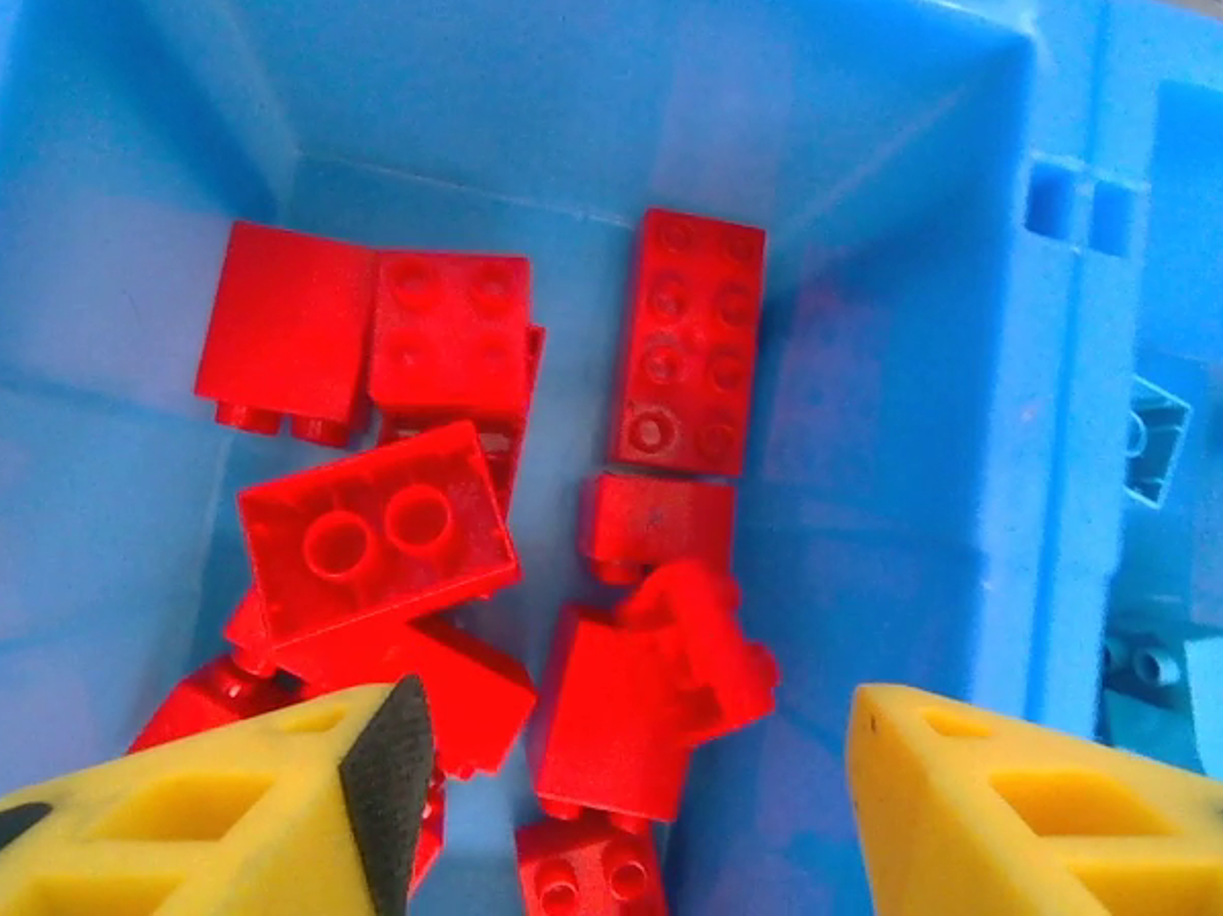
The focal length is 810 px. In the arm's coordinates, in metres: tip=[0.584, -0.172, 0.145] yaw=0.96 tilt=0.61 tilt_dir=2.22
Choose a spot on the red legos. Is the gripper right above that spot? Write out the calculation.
Red legos: at (688, 340)
Going straight down, the gripper lands at: (539, 623)
Error right in the picture ≈ 0.033 m
Error up in the picture ≈ 0.068 m
Picture right, in the arm's axes = (cos(yaw), sin(yaw)) = (cos(0.96), sin(0.96)) = (0.574, 0.819)
Picture up, in the arm's axes = (-sin(yaw), cos(yaw)) = (-0.819, 0.574)
Move = error right × picture right + error up × picture up = 0.033 × (0.574, 0.819) + 0.068 × (-0.819, 0.574) = (-0.037, 0.066) m
New position = tip + move = (0.584, -0.172) + (-0.037, 0.066) = (0.547, -0.106) m
Length of the move = √((-0.037)² + 0.066²) = 0.076 m
Lined up (within 0.02 m)? 0.076 ≥ 0.02, so no
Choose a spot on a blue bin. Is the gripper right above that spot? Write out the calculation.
Blue bin: at (919, 58)
Going straight down, the gripper lands at: (539, 623)
Error right in the picture ≈ 0.049 m
Error up in the picture ≈ 0.097 m
Picture right, in the arm's axes = (cos(yaw), sin(yaw)) = (cos(0.96), sin(0.96)) = (0.574, 0.819)
Picture up, in the arm's axes = (-sin(yaw), cos(yaw)) = (-0.819, 0.574)
Move = error right × picture right + error up × picture up = 0.049 × (0.574, 0.819) + 0.097 × (-0.819, 0.574) = (-0.051, 0.096) m
New position = tip + move = (0.584, -0.172) + (-0.051, 0.096) = (0.533, -0.076) m
Length of the move = √((-0.051)² + 0.096²) = 0.109 m
Lined up (within 0.02 m)? 0.109 ≥ 0.02, so no
